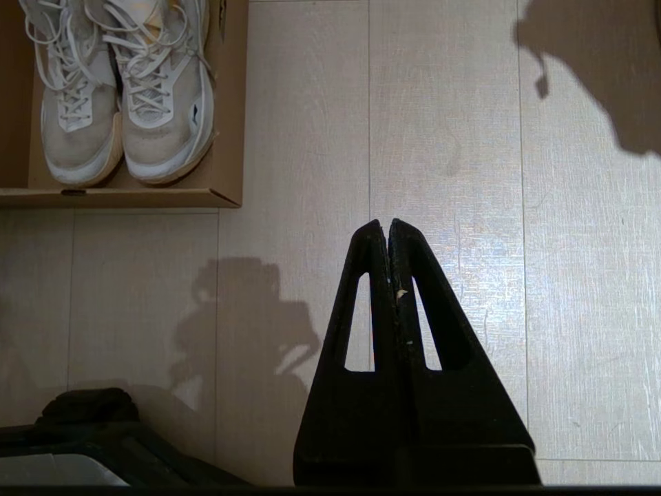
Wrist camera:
Is the distance from the camera to the point at (468, 101) smaller than the distance from the camera to the point at (7, 450)?
no

Compute the depth of the point at (179, 393) in camera coordinates.
23.9 in

How far back from the lens is the point at (60, 199)?
21.5 in

Give me the range from the camera to the point at (407, 208).
23.6 in

What distance separates the point at (221, 63) from the camera?
20.8 in

How far into the scene is the point at (222, 311), counting from the camera?
24.1 in

